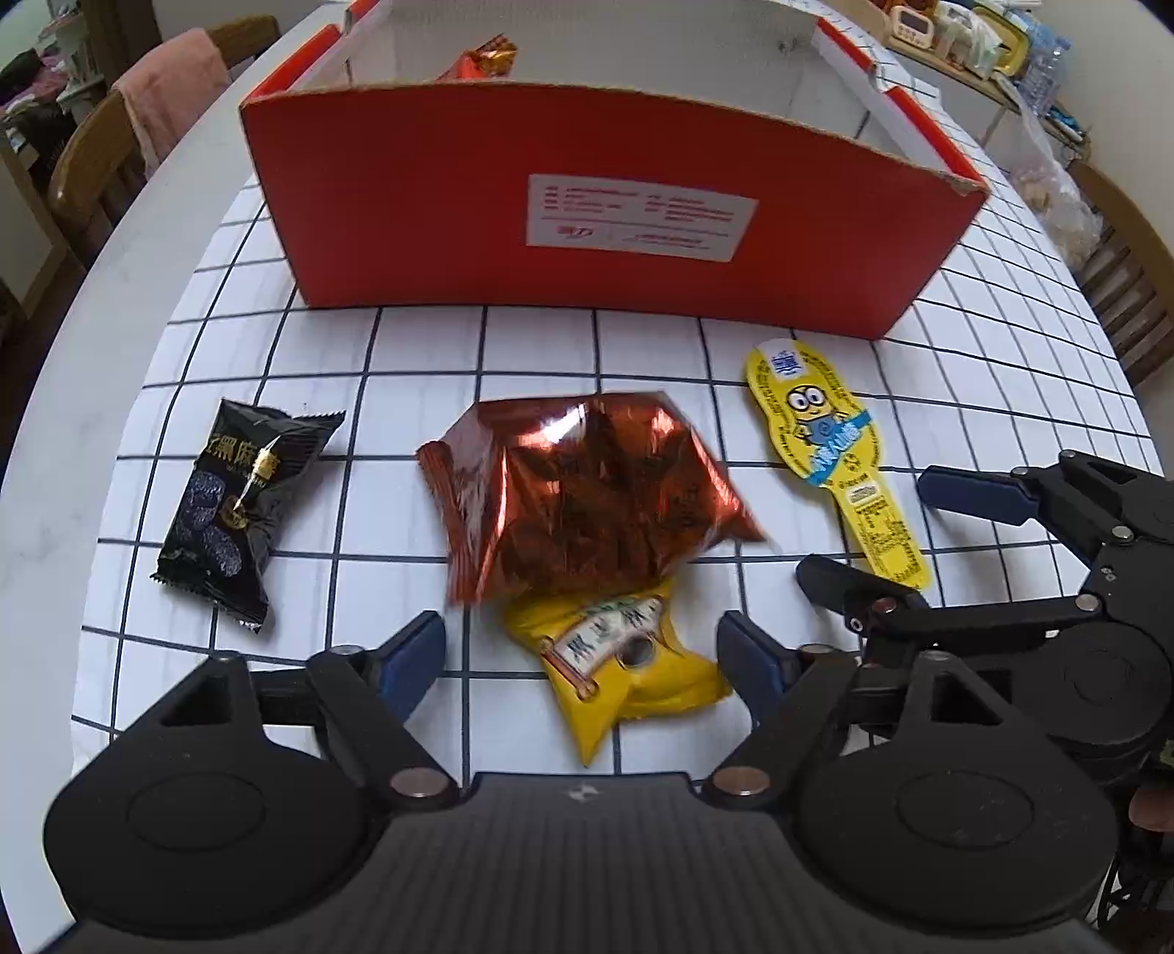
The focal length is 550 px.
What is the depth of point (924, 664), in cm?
8.4
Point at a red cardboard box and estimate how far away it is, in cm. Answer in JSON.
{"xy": [650, 160], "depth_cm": 15.5}
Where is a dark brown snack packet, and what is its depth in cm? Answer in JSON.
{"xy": [593, 494], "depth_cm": 13.9}
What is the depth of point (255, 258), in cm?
23.5
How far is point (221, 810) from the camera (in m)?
0.046
